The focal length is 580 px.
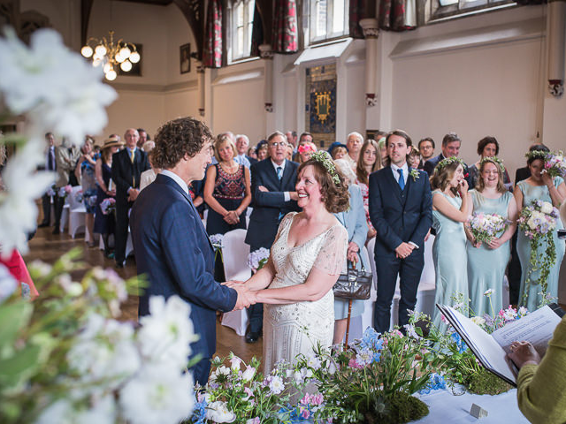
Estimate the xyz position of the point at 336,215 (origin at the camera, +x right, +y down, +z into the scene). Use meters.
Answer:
(0.42, 0.02, 4.55)

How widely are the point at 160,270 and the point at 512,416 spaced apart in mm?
1379

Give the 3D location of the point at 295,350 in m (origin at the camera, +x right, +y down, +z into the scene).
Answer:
(0.06, 0.67, 2.82)

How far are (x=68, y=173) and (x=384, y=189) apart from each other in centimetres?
899

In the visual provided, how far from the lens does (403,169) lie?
4801mm

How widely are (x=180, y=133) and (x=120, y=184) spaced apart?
5.69 meters

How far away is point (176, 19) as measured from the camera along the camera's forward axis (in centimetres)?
1942

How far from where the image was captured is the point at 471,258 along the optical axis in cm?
505

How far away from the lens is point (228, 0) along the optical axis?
51.7ft

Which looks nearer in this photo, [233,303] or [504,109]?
[233,303]

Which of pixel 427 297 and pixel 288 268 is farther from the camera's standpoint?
pixel 427 297

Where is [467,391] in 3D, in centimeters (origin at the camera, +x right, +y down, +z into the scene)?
(70, 69, 222)

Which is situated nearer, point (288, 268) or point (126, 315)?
point (288, 268)

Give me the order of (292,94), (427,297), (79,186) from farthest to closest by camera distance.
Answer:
(292,94) → (79,186) → (427,297)

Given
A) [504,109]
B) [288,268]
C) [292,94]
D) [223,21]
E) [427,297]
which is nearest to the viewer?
[288,268]

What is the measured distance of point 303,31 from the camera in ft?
41.9

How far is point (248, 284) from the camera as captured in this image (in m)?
2.90

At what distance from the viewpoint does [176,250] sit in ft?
7.09

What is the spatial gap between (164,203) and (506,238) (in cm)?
370

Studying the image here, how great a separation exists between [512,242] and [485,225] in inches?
59.9

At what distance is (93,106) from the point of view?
55cm

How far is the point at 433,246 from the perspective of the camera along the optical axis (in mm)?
5003

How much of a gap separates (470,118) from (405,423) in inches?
302
